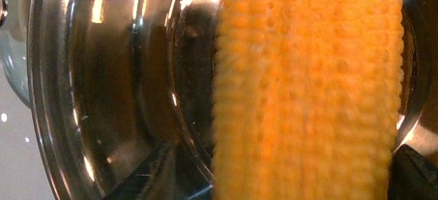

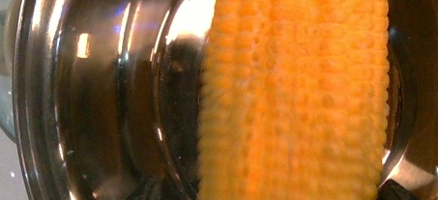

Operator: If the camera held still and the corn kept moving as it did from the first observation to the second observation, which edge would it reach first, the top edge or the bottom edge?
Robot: the bottom edge
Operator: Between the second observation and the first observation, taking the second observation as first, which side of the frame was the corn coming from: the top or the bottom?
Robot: the bottom
